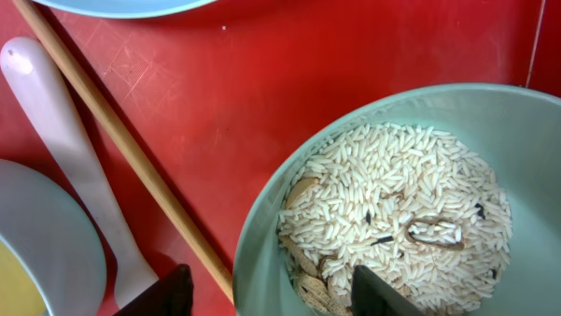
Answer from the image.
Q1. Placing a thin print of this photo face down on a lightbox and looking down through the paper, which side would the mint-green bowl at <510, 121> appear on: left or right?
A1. Left.

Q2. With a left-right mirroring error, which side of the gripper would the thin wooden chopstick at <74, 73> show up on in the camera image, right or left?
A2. Right.

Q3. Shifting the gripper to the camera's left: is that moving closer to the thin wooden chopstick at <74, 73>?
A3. Yes.

